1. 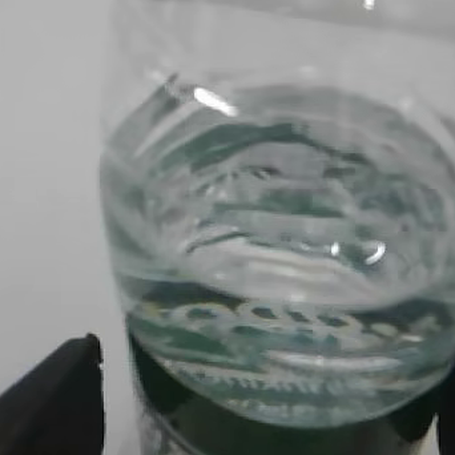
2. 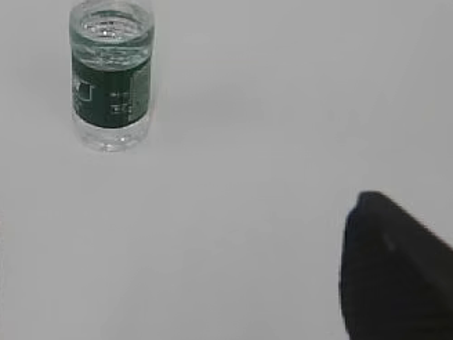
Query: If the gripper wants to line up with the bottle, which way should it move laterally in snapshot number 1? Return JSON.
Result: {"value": "right"}
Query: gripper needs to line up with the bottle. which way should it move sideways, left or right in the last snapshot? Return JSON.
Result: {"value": "left"}
